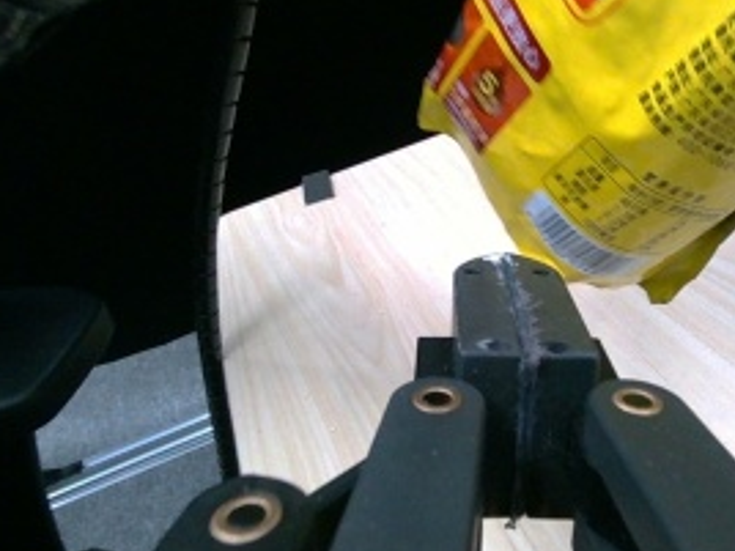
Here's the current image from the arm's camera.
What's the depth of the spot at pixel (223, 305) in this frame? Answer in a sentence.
The distance between the lens and the spot at pixel (223, 305) is 13.7 inches.
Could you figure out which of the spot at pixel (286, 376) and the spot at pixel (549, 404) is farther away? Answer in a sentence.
Of the spot at pixel (286, 376) and the spot at pixel (549, 404), the more remote from the camera is the spot at pixel (286, 376).
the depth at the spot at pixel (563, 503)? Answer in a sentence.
By my estimate, the spot at pixel (563, 503) is 3.1 inches from the camera.
